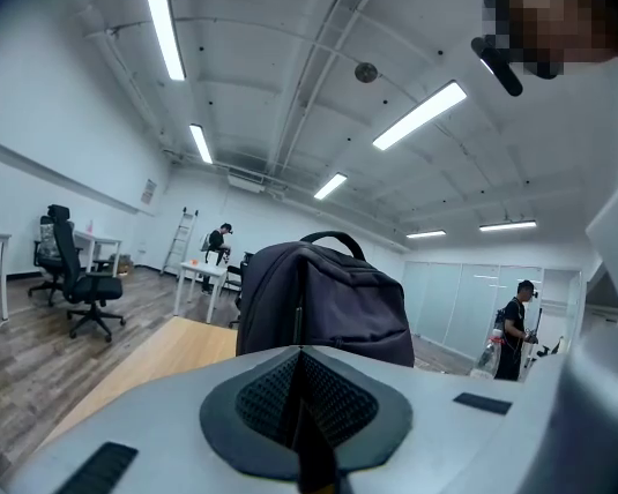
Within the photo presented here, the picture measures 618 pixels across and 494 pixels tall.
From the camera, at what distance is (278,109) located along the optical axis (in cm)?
238.8

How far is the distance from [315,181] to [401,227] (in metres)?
3.243

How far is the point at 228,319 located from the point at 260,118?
11.698 feet

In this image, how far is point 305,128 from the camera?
3.023 metres

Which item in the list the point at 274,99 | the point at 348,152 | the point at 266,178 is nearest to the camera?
the point at 274,99

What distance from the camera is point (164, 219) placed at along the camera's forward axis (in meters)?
3.839

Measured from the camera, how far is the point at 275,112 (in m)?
2.598

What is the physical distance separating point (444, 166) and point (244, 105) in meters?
3.886

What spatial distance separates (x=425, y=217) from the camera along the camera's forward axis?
460.8 centimetres

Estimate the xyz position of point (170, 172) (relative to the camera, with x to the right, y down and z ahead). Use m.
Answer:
(-3.839, -2.182, 3.935)

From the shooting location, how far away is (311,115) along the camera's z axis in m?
2.687

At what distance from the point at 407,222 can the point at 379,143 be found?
13.990ft

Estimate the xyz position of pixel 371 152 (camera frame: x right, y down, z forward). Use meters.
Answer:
(1.274, -1.927, 3.290)

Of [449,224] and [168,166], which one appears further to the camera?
[449,224]

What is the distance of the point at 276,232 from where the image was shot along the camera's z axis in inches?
187.39

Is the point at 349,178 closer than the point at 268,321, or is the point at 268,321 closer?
the point at 268,321

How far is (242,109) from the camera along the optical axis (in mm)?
2548

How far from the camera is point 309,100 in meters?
2.287

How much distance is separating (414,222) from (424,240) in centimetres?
78.7

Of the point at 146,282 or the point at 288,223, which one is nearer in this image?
the point at 146,282

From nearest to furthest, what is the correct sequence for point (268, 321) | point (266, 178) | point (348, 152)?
point (268, 321) → point (348, 152) → point (266, 178)

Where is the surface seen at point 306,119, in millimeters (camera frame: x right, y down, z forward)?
(-18, -2285, 2782)

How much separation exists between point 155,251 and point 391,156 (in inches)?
237.36
